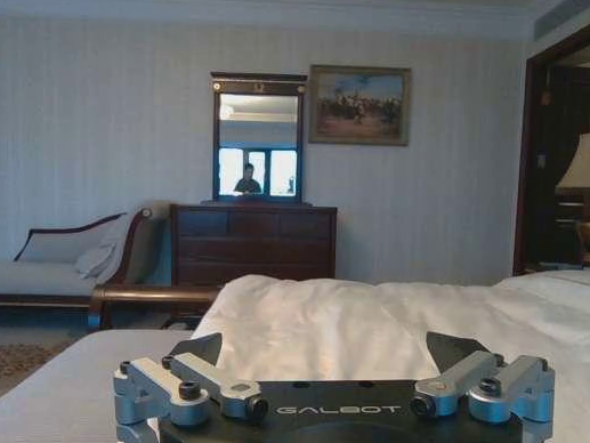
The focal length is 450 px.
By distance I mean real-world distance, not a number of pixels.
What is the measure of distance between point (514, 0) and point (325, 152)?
6.026 feet

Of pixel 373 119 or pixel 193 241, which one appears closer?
pixel 193 241

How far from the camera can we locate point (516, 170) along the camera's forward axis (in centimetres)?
369.5

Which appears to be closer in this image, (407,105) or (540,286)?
(540,286)

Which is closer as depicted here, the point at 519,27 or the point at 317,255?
the point at 317,255

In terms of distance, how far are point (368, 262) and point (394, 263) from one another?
219 mm

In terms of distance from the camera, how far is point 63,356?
131.1cm

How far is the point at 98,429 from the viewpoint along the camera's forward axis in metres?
0.910

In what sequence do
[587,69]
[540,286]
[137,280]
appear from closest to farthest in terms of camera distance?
[540,286], [137,280], [587,69]

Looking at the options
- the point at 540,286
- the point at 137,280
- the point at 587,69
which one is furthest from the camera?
the point at 587,69

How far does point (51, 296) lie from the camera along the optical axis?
9.429 feet

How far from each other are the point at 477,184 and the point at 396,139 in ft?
2.527

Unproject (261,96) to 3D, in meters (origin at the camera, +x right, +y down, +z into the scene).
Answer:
(-0.256, -0.969, 3.543)

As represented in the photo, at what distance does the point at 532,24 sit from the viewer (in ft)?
11.734

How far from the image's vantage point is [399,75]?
3620mm

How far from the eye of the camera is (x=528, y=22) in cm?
361.7

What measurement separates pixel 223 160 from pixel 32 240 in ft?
5.202

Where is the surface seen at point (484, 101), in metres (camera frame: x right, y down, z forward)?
(1.542, -0.978, 3.667)

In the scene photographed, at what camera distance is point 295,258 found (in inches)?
124.47

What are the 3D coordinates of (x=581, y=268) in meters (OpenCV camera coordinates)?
(1.588, 0.263, 2.448)

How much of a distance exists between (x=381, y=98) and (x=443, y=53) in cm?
62.3

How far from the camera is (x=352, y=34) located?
11.792ft

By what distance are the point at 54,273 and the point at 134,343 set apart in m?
1.815
